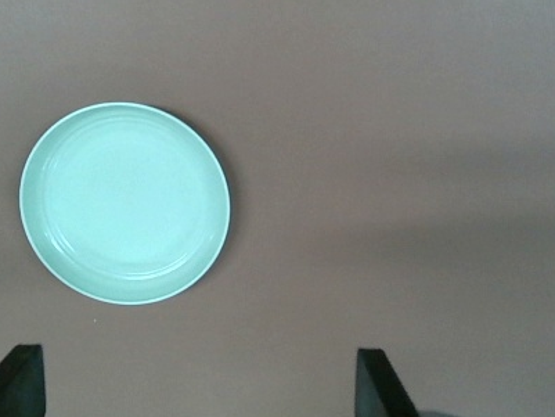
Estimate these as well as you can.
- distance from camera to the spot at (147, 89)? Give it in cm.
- 48.7 centimeters
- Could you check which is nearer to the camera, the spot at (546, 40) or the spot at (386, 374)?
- the spot at (386, 374)
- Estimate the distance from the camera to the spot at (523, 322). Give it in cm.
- 57.7 centimeters
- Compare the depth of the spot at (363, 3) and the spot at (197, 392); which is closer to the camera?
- the spot at (363, 3)
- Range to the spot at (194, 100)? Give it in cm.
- 49.2 centimeters
